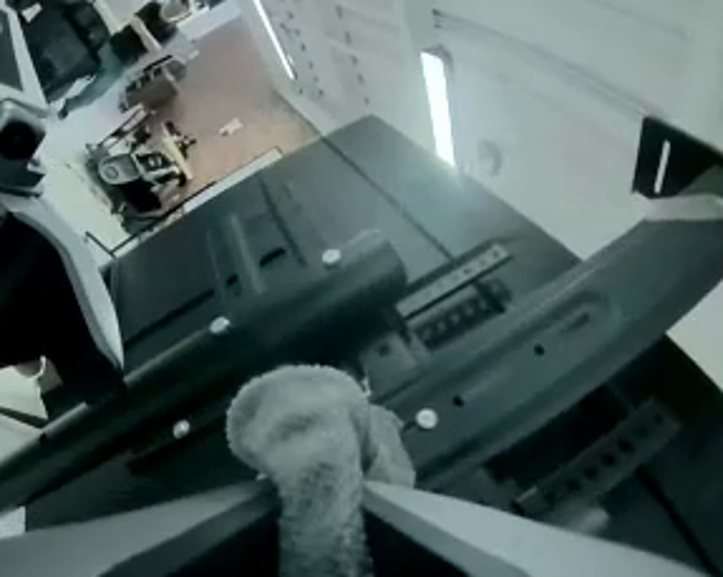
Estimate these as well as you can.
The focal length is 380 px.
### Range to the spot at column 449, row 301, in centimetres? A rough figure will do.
About 38 cm from the camera.

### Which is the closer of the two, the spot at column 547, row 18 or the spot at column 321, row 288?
Should be the spot at column 321, row 288.

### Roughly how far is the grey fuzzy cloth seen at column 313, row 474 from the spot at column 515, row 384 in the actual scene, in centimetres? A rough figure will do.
They're about 17 cm apart.

